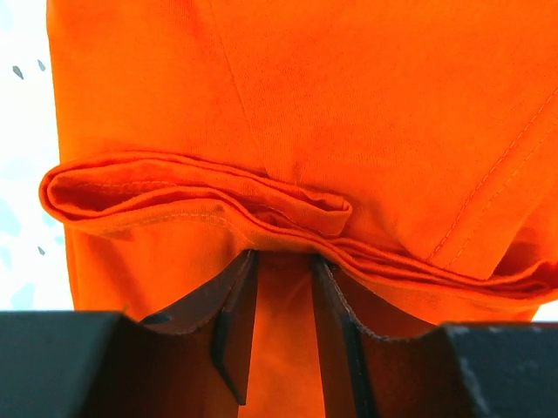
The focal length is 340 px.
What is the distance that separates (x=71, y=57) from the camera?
134 mm

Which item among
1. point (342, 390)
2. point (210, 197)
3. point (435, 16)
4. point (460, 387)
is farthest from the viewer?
point (210, 197)

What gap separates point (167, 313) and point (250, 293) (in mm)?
45

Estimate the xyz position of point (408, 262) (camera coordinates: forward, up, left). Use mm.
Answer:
(135, -19, -48)

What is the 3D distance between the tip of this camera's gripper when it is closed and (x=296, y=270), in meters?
0.009

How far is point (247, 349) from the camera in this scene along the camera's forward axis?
0.115m

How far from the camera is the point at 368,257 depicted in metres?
0.138

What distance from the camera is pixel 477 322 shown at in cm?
3.3

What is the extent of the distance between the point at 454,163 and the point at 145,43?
0.126 meters

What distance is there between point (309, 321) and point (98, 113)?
127 mm

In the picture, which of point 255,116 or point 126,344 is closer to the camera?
point 126,344

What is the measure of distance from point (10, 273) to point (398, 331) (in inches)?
8.52

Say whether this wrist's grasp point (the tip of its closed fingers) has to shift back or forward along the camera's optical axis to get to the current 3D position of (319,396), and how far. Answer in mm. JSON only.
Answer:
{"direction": "forward", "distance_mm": 20}

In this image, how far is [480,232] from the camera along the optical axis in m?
0.132

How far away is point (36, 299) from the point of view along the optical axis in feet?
0.613

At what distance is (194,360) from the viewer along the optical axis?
5.2 centimetres

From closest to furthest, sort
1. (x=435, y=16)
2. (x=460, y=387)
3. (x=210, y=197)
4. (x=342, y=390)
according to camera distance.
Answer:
(x=460, y=387) < (x=342, y=390) < (x=435, y=16) < (x=210, y=197)

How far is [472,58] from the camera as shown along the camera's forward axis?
0.389 feet

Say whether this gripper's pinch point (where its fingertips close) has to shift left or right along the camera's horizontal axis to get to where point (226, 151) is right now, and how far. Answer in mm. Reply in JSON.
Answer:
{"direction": "left", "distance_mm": 23}

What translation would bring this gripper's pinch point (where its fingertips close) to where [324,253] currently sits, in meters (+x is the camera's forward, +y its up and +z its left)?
(-0.014, 0.002, -0.017)

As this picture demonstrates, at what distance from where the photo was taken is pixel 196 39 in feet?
0.416

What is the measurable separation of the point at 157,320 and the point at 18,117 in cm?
13.7

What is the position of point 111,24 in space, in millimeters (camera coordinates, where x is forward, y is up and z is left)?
(128, 72, 66)

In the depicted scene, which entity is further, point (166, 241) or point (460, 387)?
point (166, 241)

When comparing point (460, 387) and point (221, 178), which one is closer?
point (460, 387)

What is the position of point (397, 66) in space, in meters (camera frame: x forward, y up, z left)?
(0.121, 0.053, -0.040)

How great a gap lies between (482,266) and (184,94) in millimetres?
135
